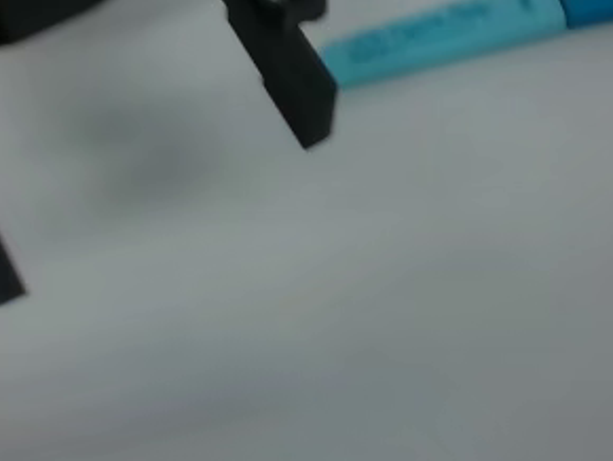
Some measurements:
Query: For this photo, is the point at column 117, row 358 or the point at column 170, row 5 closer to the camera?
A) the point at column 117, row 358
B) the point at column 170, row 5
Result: A)
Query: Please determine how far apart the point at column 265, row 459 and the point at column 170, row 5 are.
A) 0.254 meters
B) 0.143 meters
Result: B)
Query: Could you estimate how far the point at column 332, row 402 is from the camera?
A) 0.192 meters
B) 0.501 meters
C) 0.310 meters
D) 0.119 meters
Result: C)
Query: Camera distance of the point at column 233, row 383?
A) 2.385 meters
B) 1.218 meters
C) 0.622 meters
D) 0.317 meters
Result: D)
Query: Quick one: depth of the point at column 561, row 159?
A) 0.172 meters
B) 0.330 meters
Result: B)
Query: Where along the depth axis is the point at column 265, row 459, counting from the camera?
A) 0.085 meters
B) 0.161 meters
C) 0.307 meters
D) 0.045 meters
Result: C)
